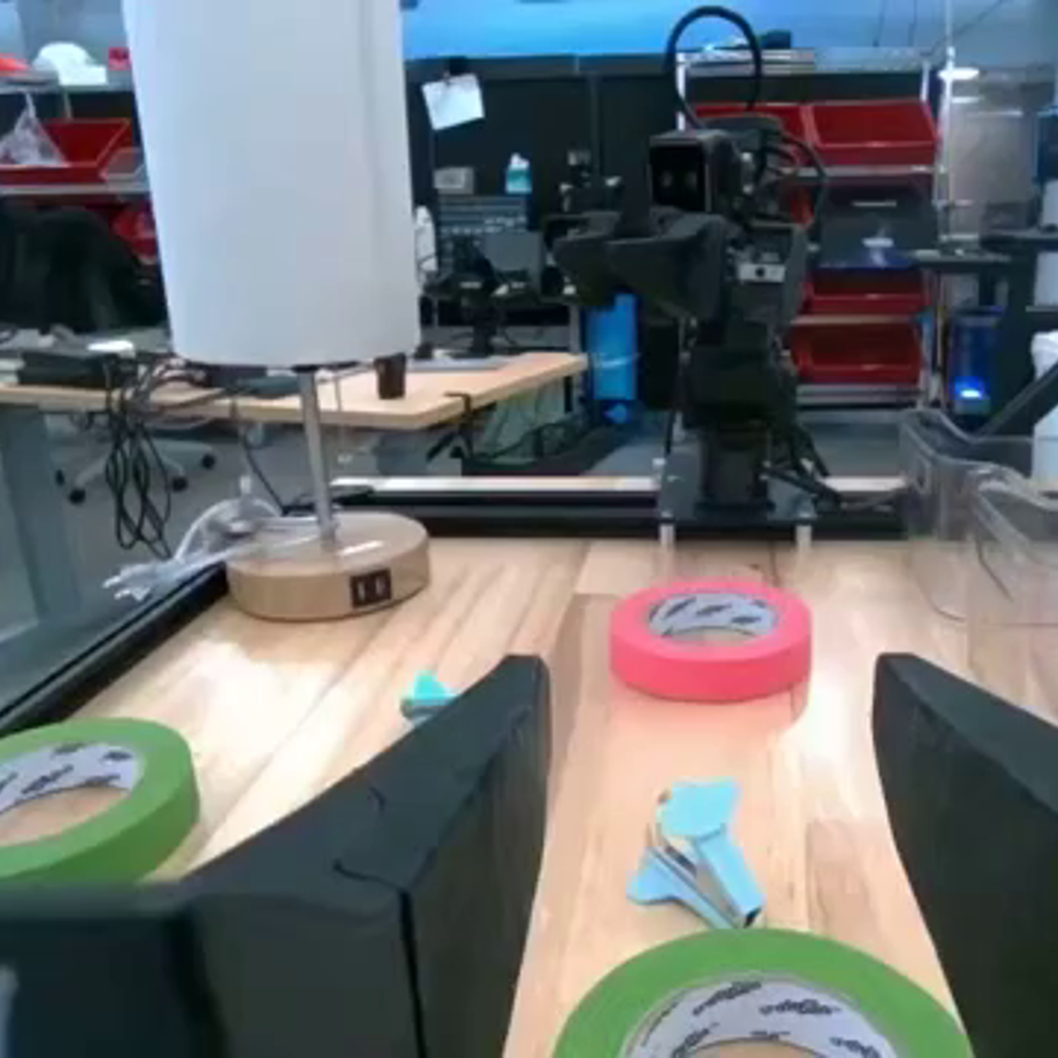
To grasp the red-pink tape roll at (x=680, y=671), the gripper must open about 10.9cm.
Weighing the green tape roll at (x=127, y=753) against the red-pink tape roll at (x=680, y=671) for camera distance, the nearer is the green tape roll.
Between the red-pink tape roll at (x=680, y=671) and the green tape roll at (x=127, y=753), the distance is 27.0cm.
